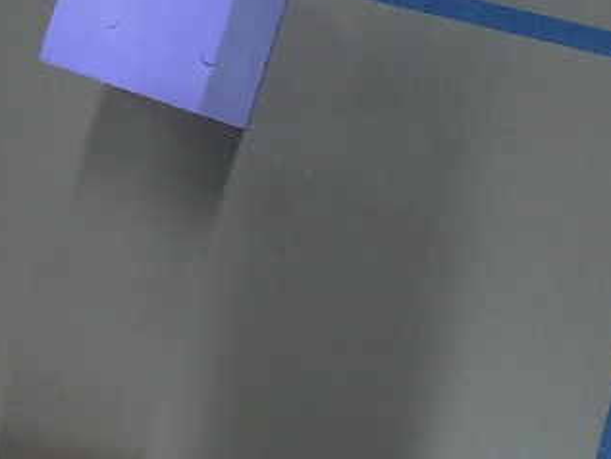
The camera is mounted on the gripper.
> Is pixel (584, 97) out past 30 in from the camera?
no
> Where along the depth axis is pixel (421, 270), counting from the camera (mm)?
Estimated at 361 mm.
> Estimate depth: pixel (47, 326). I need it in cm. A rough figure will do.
Depth: 39 cm.
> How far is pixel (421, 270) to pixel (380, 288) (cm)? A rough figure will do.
Approximately 2 cm.
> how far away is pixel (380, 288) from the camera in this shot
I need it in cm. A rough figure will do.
It's about 36 cm away.
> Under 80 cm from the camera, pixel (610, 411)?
yes
